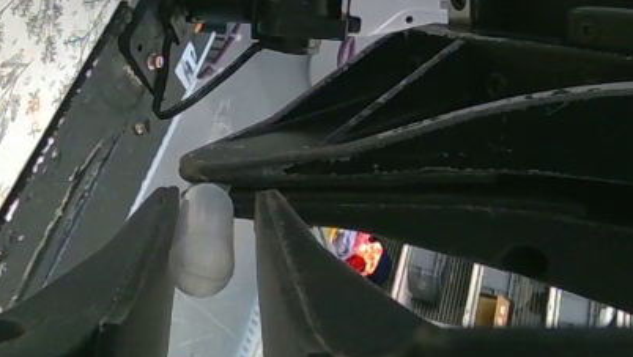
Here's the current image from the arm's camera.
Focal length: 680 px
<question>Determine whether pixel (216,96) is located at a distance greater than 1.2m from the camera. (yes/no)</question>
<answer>no</answer>
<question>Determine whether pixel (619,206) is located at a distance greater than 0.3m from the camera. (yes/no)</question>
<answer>no</answer>
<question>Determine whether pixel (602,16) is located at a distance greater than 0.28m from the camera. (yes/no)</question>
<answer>no</answer>
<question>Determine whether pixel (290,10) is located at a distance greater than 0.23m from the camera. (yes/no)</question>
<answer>yes</answer>
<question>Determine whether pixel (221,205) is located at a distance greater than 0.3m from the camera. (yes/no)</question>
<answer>no</answer>
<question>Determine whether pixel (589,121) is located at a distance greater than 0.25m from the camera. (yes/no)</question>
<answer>no</answer>
